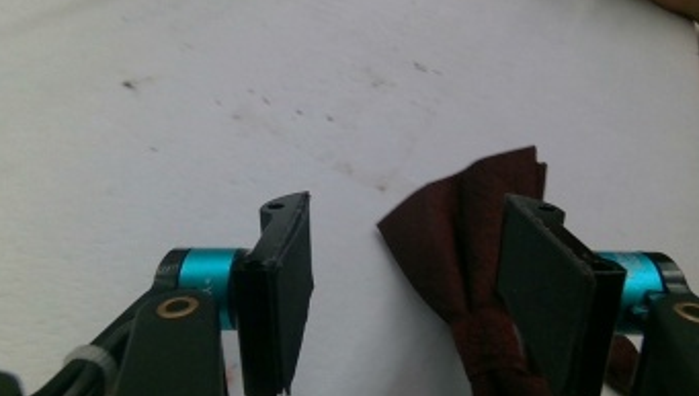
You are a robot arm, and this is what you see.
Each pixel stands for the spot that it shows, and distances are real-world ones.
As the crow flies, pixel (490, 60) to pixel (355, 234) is 16.8 cm.
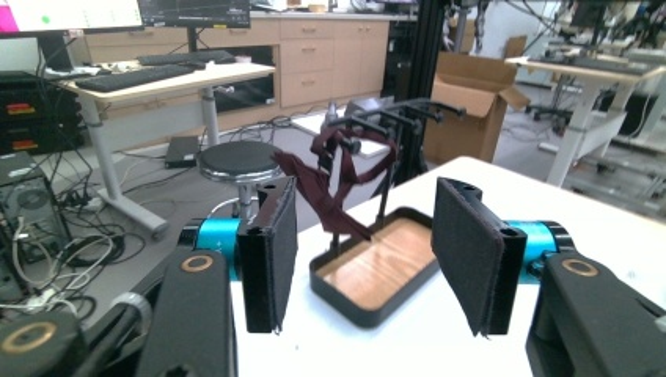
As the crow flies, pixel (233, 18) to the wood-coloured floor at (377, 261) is 172.5 cm.
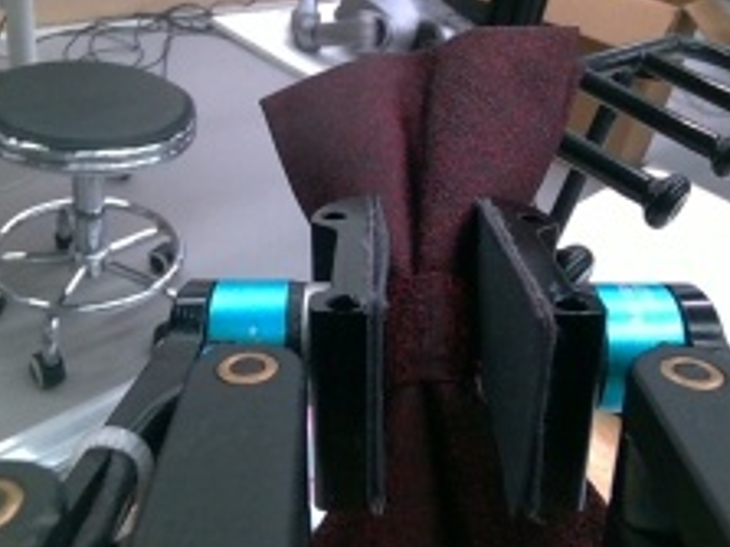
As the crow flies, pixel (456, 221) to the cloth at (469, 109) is 2.0 cm.
